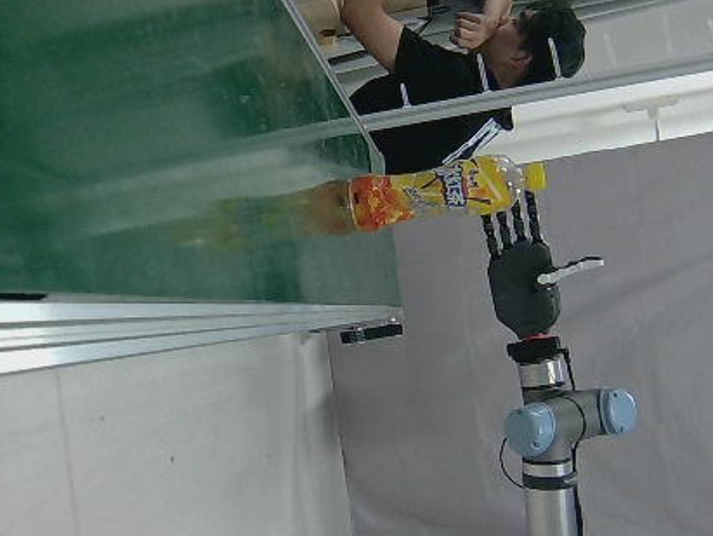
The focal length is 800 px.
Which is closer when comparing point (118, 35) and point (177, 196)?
point (118, 35)

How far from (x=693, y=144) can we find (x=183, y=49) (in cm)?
150.3

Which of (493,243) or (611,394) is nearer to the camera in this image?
(611,394)

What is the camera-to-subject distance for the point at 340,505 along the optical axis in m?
1.662

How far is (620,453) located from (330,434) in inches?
23.62

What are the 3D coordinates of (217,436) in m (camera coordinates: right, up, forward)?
(-0.167, -0.202, 0.944)

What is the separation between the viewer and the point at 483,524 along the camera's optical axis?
5.602 feet

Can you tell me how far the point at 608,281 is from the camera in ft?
5.528

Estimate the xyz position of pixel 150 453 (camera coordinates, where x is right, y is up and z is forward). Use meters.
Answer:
(-0.197, -0.177, 0.747)

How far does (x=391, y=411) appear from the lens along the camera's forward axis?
1736 mm

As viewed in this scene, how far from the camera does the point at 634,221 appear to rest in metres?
1.680

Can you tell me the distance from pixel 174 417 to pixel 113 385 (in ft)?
0.449

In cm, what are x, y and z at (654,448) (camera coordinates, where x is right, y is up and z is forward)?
(61.0, -37.0, 165.1)

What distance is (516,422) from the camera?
1197mm

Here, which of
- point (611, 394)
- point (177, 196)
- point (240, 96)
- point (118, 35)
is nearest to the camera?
point (118, 35)

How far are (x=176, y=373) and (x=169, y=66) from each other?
54.4 cm

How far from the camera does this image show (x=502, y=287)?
52.46 inches

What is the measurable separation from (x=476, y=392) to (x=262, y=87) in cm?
127.2

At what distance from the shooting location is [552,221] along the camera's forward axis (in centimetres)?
171.0

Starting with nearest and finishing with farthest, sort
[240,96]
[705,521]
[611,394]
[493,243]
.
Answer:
[240,96] → [611,394] → [493,243] → [705,521]

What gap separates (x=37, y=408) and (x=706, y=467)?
145.3cm

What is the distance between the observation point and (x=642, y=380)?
1662 millimetres
